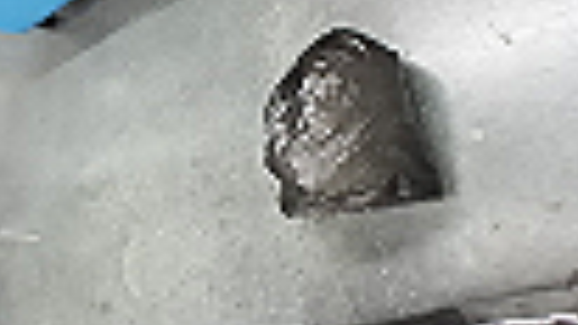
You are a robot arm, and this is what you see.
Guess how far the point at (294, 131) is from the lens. Looking through the camera, the point at (294, 131) is about 855 mm away.
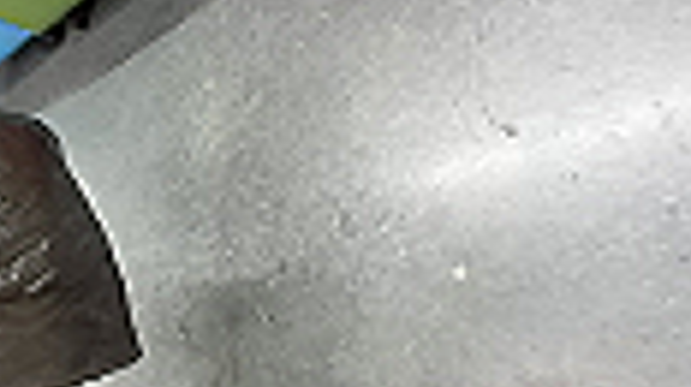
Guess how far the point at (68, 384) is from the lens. Looking through the camera, the point at (68, 384) is about 478 mm away.
